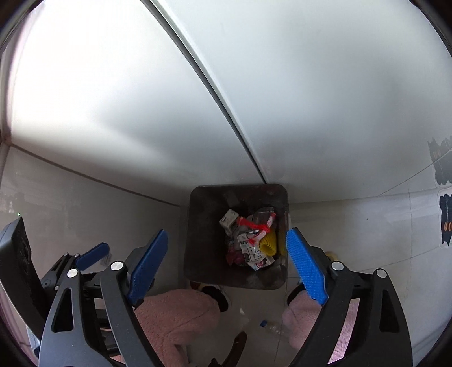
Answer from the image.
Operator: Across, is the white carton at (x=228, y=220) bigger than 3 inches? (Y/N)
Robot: N
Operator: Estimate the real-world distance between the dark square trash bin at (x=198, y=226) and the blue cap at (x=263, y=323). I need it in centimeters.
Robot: I'd say 51.5 centimeters.
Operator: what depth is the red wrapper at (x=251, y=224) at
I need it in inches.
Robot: The depth is 17.4 inches.
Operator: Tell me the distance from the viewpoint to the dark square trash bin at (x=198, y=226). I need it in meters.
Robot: About 0.362 meters from the camera.
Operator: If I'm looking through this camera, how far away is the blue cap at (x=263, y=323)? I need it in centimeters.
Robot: About 50.3 centimeters.
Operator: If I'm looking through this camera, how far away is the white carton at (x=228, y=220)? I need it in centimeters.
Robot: The white carton at (x=228, y=220) sits about 46.1 centimeters away.
